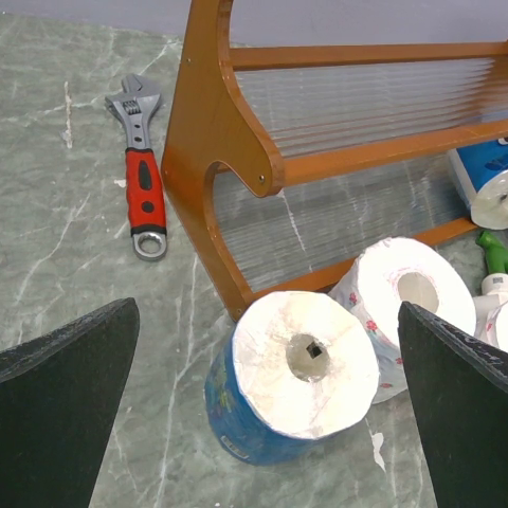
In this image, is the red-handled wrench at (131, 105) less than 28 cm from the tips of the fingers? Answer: nope
